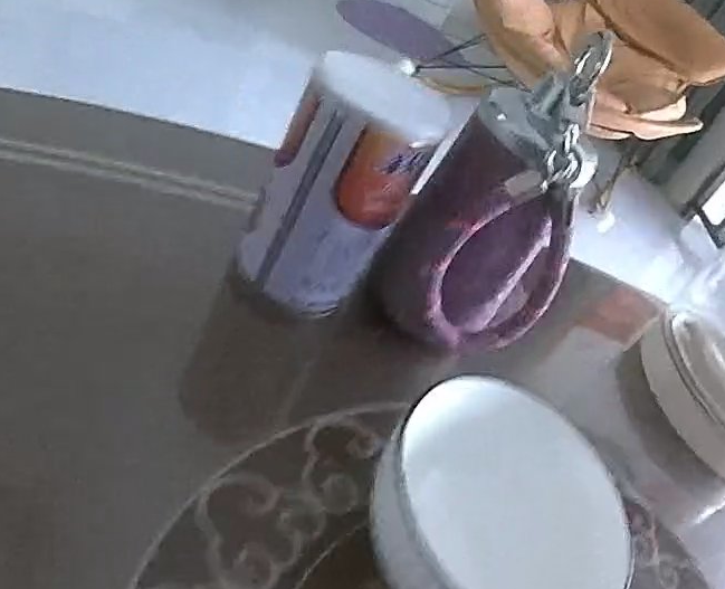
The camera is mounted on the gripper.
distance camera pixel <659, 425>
0.443 meters
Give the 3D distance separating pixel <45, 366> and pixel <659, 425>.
0.388 meters
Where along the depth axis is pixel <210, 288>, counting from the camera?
0.339 meters
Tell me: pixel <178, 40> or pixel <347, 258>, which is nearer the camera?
Pixel <347, 258>
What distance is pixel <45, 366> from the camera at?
0.266 meters
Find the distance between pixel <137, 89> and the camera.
1.509 meters
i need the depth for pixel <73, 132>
0.386 meters
